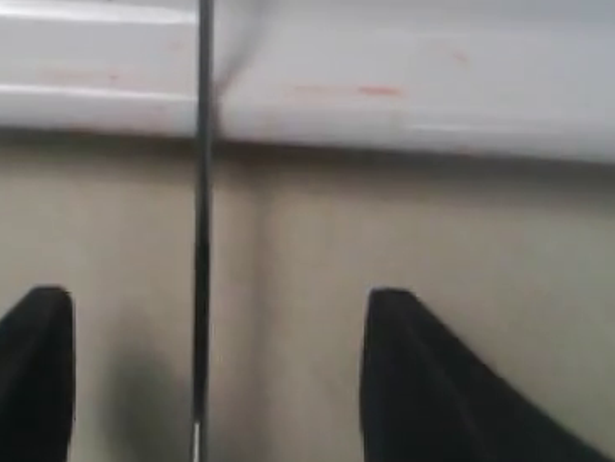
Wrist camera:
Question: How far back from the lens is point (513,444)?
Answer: The camera is 84 mm from point (513,444).

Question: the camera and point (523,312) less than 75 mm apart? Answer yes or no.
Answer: No

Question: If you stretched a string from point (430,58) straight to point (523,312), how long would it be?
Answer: Looks like 42 mm.

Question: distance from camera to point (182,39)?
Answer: Roughly 125 mm from the viewpoint.

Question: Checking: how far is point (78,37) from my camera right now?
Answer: Roughly 125 mm.

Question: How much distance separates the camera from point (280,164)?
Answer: Its depth is about 132 mm.

